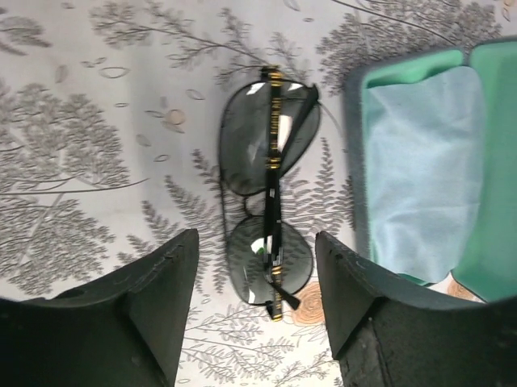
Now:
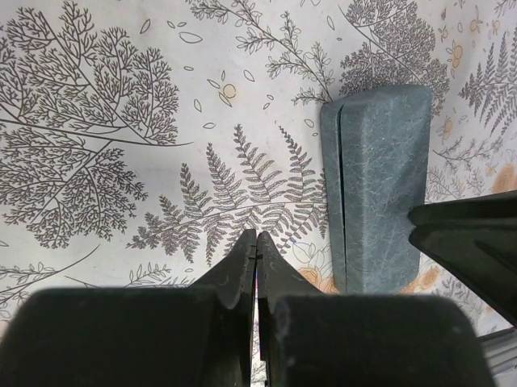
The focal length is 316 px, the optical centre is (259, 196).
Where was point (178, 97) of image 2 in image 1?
[120, 137]
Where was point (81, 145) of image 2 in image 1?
[34, 203]
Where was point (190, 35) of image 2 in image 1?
[112, 69]
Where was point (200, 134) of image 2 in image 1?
[154, 168]
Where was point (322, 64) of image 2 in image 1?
[291, 57]
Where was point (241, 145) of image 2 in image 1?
[204, 170]
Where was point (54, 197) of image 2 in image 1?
[25, 253]
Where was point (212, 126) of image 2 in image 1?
[166, 158]
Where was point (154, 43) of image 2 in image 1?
[75, 88]
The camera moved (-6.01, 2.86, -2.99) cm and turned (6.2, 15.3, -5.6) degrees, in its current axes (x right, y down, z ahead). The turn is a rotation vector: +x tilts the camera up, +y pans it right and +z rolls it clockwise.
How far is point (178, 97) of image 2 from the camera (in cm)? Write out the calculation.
Match in image 1: (120, 137)
Lens distortion: small
Without the rotation = (120, 137) rotated by (-6.2, -15.3, 5.6) degrees = (13, 145)
Disparity in x = 13 - 178 = -165 px
Pixels from centre = 13 - 259 = -246 px
Depth = (focal length * move right - pixels from centre * move ahead) / disparity = (316 * (-6.01) - (-246) * (-2.99)) / (-165) = (-1899.16 - 735.54) / (-165) = -2634.7 / (-165) = 16.0 cm
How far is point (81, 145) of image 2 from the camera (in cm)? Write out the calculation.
Match in image 1: (34, 203)
Lens distortion: small
Without the rotation = (34, 203) rotated by (-6.2, -15.3, 5.6) degrees = (-131, 211)
Disparity in x = -131 - 81 = -212 px
Pixels from centre = -131 - 259 = -390 px
Depth = (focal length * move right - pixels from centre * move ahead) / disparity = (316 * (-6.01) - (-390) * (-2.99)) / (-212) = (-1899.16 - 1166.1) / (-212) = -3065.26 / (-212) = 14.5 cm
